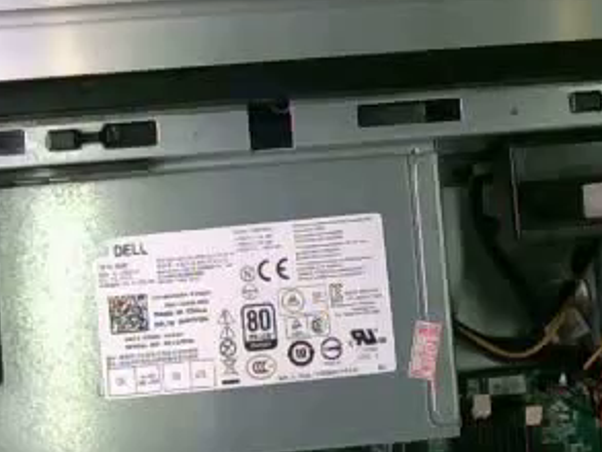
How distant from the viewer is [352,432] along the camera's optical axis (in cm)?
21.6

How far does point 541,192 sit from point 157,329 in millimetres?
110

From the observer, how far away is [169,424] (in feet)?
0.703

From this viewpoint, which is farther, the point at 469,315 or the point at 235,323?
the point at 469,315

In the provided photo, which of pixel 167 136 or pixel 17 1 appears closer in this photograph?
pixel 167 136

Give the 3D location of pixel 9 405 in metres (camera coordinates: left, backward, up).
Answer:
(0.076, -0.212, -0.047)

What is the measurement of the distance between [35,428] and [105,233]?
54 millimetres

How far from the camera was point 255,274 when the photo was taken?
0.216 m

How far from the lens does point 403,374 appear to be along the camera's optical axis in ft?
0.711

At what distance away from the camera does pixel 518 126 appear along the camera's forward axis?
21.0 centimetres

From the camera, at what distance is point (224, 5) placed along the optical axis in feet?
1.237

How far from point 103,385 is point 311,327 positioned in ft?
0.185

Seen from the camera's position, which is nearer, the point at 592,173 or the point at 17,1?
the point at 592,173

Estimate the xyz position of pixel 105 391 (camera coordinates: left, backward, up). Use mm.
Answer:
(51, -214, -43)

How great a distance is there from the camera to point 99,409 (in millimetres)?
214

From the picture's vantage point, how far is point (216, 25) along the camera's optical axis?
0.377 meters

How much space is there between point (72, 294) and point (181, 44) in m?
0.192

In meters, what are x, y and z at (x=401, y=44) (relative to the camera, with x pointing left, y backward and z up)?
(-0.047, -0.380, 0.085)

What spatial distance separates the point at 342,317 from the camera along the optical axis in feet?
0.710

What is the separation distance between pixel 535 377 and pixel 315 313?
0.585ft

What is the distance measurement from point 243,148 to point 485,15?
0.217m
